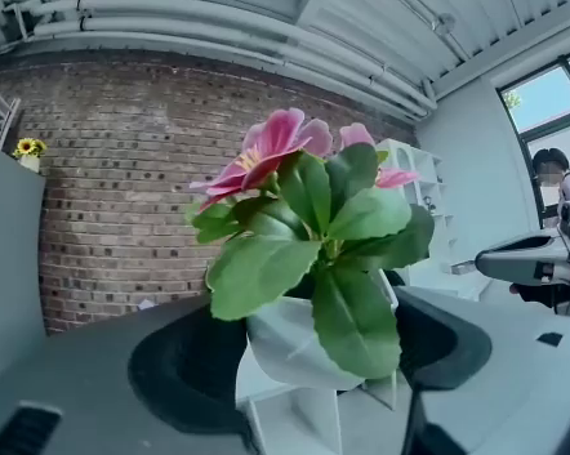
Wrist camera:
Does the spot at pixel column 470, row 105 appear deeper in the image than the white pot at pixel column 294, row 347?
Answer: yes
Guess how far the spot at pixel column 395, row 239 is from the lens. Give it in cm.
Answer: 8 cm
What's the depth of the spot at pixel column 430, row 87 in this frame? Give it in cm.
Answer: 162 cm
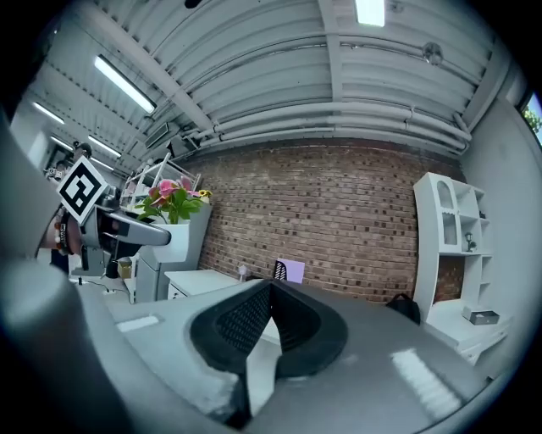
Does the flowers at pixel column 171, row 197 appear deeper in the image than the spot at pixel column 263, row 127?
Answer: no
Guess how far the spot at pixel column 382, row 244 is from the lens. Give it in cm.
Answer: 92 cm
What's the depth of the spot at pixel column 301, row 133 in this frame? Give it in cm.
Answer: 149 cm
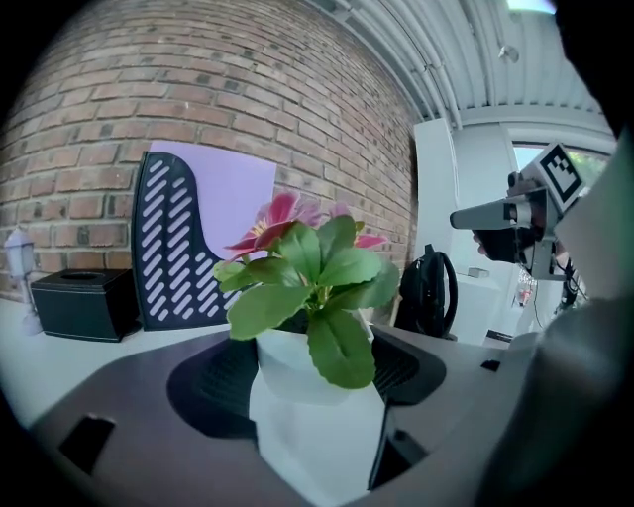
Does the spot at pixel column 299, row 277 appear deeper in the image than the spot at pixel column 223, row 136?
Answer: no
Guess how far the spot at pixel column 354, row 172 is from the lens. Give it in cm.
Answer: 55 cm
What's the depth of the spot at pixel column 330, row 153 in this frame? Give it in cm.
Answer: 46 cm
